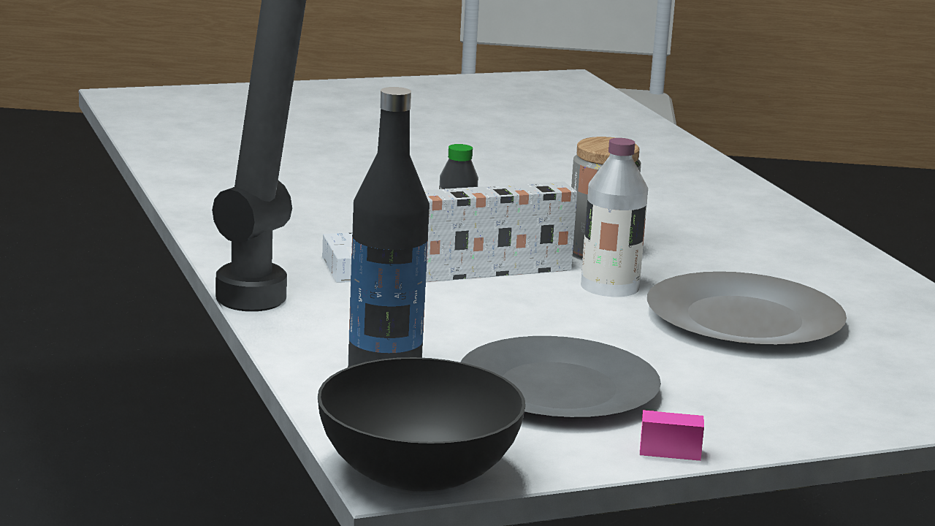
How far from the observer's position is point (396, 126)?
5.933 feet

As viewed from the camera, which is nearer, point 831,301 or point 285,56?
point 285,56

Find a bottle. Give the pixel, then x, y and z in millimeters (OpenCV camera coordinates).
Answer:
[389, 245], at (-76, -18, 1825)

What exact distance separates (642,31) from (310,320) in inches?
71.17

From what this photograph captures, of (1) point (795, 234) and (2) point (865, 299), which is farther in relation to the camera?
(1) point (795, 234)

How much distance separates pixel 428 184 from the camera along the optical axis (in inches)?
99.61

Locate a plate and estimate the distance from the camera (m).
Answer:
(570, 375), 1.927 m

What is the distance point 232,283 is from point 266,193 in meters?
0.108

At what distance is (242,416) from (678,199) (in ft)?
3.536

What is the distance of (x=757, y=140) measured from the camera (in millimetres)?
4968

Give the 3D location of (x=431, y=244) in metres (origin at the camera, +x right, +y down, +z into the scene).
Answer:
(-0.042, -0.022, 2.158)

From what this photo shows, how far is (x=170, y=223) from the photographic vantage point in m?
2.323

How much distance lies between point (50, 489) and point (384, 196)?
4.496 ft

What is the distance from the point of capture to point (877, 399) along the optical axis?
1.921 metres

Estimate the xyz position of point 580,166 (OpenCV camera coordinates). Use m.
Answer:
(0.136, -0.116, 2.243)

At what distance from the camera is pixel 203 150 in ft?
8.602

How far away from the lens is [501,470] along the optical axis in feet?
5.638

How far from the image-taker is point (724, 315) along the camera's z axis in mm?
2113

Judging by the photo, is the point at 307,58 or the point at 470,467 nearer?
the point at 470,467
